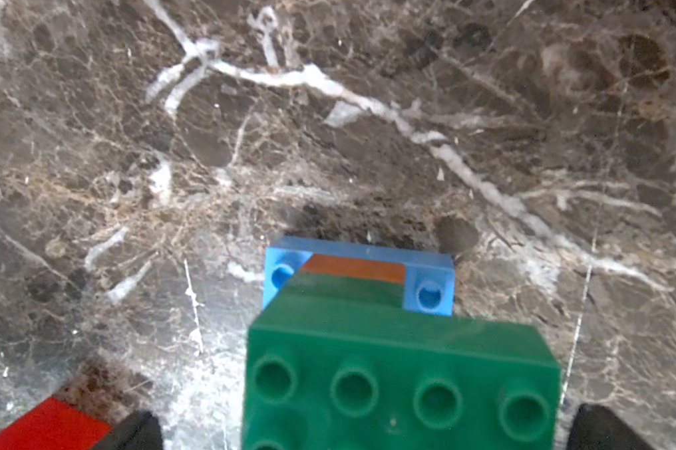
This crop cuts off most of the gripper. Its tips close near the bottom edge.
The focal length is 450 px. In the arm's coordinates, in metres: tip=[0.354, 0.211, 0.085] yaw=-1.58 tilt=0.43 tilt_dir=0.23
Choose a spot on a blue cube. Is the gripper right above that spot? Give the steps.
Blue cube: pixel (430, 267)
Spot straight below the gripper: (371, 433)
Error right in the picture ≈ 0.014 m
Error up in the picture ≈ 0.019 m
Picture right, in the arm's axes = (cos(yaw), sin(yaw)) = (cos(-1.58), sin(-1.58)) = (-0.009, -1.000)
Picture up, in the arm's axes = (-sin(yaw), cos(yaw)) = (1.000, -0.009)
Move = error right · picture right + error up · picture up = 0.014 · (-0.009, -1.000) + 0.019 · (1.000, -0.009) = (0.019, -0.014) m
Goal = tip + move = (0.354, 0.211) + (0.019, -0.014) = (0.373, 0.197) m
Distance to move = √(0.019² + (-0.014)²) = 0.024 m
Lined up (within 0.02 m)? 0.024 ≥ 0.02, so no
